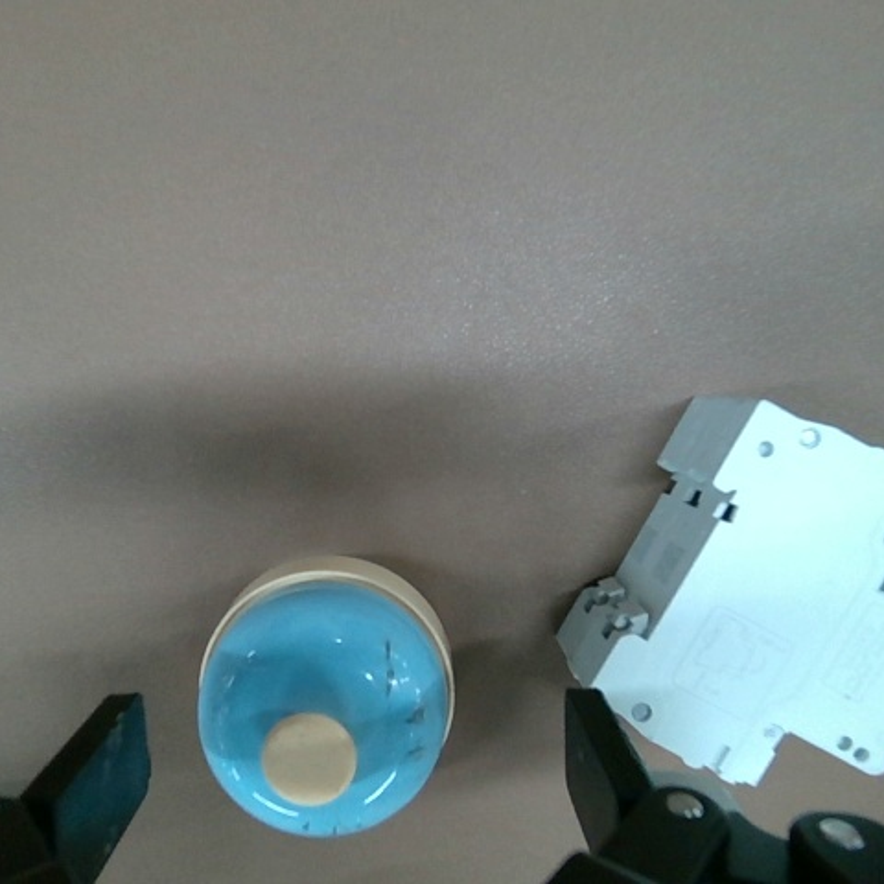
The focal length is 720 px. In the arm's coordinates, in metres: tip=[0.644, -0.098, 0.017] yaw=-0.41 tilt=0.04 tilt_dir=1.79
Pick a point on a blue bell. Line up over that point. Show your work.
Blue bell: pixel (328, 722)
Going straight down, the gripper lands at: (354, 704)
Offset right in the image ≈ -0.004 m
Offset up in the image ≈ 0.004 m
Image right, in the arm's axes = (cos(yaw), sin(yaw)) = (cos(-0.41), sin(-0.41)) = (0.917, -0.399)
Image up, in the arm's axes = (-sin(yaw), cos(yaw)) = (0.399, 0.917)
Move = offset right × image right + offset up × image up = -0.004 × (0.917, -0.399) + 0.004 × (0.399, 0.917) = (-0.002, 0.005) m
Goal = tip + move = (0.644, -0.098) + (-0.002, 0.005) = (0.642, -0.093) m
Distance to move = √((-0.002)² + 0.005²) = 0.005 m
Lined up to begin with (within 0.02 m)? 0.005 < 0.02, so yes
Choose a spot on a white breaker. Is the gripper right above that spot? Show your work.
White breaker: pixel (776, 590)
Going straight down, the gripper lands at: (354, 704)
Offset right in the image ≈ 0.090 m
Offset up in the image ≈ 0.029 m
Image right, in the arm's axes = (cos(yaw), sin(yaw)) = (cos(-0.41), sin(-0.41)) = (0.917, -0.399)
Image up, in the arm's axes = (-sin(yaw), cos(yaw)) = (0.399, 0.917)
Move = offset right × image right + offset up × image up = 0.090 × (0.917, -0.399) + 0.029 × (0.399, 0.917) = (0.094, -0.009) m
Goal = tip + move = (0.644, -0.098) + (0.094, -0.009) = (0.738, -0.107) m
Distance to move = √(0.094² + (-0.009)²) = 0.094 m
Lined up (within 0.02 m)? 0.094 ≥ 0.02, so no
